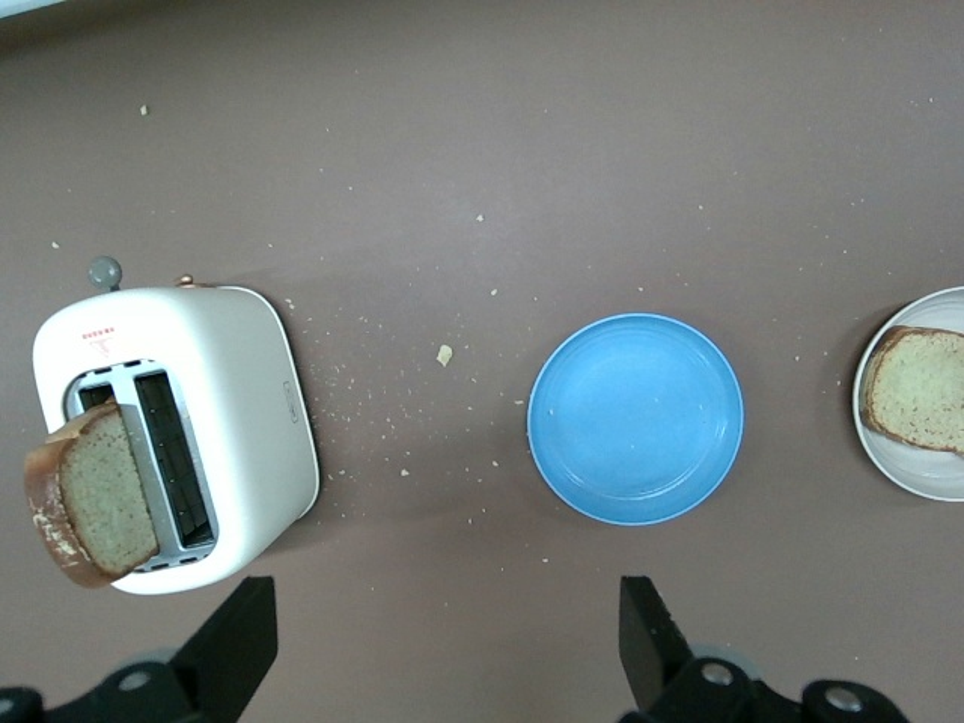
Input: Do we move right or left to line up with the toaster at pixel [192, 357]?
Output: Easy: left.
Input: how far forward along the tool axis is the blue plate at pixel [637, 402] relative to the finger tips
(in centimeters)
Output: Approx. 38.8 centimeters.
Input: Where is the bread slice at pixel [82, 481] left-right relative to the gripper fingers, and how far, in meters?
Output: Best guess: 0.240 meters left.
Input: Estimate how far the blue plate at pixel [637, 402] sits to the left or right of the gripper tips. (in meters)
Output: About 0.152 meters right, I think.
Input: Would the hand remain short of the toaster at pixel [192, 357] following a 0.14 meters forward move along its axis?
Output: yes
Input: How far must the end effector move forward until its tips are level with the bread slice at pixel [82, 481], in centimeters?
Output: Close to 19.1 centimeters.
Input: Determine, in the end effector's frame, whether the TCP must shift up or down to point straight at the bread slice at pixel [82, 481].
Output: Shift down.
